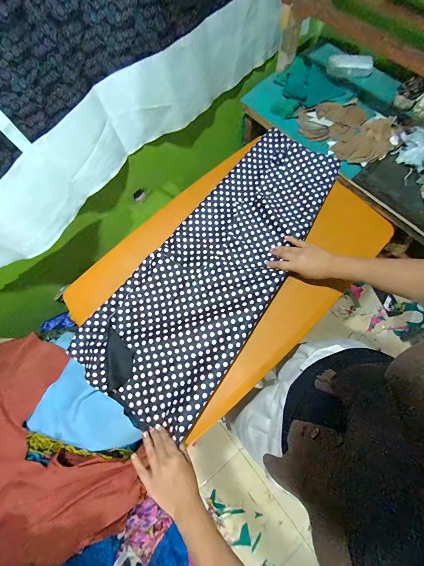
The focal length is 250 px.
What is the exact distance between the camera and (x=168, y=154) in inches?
38.71

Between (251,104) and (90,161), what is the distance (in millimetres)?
595

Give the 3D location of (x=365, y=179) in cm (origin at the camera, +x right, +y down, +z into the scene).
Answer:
(47.4, -32.0, 76.6)

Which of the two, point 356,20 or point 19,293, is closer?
point 356,20

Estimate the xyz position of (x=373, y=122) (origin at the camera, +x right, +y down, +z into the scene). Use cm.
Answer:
(51.4, -51.2, 78.8)

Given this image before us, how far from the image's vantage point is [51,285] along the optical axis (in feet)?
3.59

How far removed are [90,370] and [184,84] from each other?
857mm

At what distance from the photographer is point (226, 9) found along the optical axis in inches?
28.51

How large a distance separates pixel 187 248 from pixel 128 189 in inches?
20.39

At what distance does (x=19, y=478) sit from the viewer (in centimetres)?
64.6

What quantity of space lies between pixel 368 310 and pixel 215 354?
3.332 feet

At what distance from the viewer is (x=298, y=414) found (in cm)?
41.4

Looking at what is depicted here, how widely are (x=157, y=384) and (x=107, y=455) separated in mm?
351

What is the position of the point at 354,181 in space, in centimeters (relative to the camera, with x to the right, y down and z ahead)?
(44.1, -31.6, 76.9)

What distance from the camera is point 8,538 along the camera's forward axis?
2.407ft

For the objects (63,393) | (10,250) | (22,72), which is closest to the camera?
(22,72)

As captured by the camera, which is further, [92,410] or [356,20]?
[356,20]

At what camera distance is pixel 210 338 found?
1.765 ft

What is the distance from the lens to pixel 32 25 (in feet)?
1.55

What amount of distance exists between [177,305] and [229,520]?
102.1 cm

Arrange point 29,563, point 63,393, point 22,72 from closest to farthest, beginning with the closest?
point 22,72 → point 63,393 → point 29,563

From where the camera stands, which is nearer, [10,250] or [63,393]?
[63,393]

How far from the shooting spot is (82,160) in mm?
761
